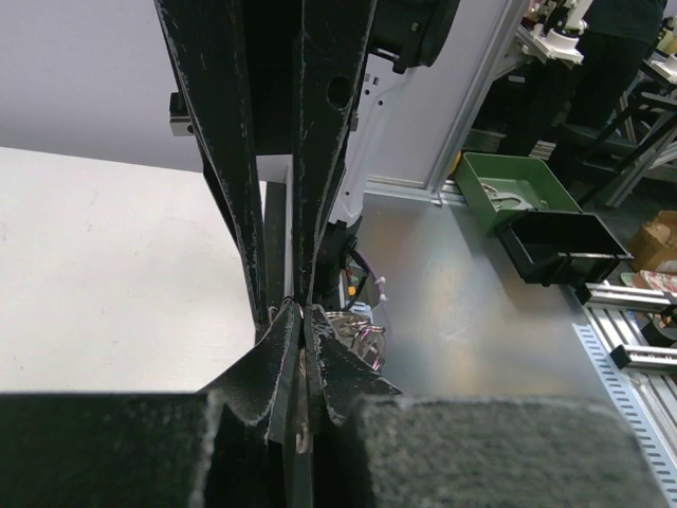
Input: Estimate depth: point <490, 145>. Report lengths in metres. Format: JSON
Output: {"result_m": 2.27}
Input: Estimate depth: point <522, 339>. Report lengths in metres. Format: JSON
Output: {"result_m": 0.70}
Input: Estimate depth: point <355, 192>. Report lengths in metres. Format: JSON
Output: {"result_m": 0.54}
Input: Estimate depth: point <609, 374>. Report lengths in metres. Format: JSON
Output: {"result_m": 0.69}
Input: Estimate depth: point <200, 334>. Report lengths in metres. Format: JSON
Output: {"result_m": 0.57}
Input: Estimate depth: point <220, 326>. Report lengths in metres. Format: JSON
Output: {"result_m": 0.59}
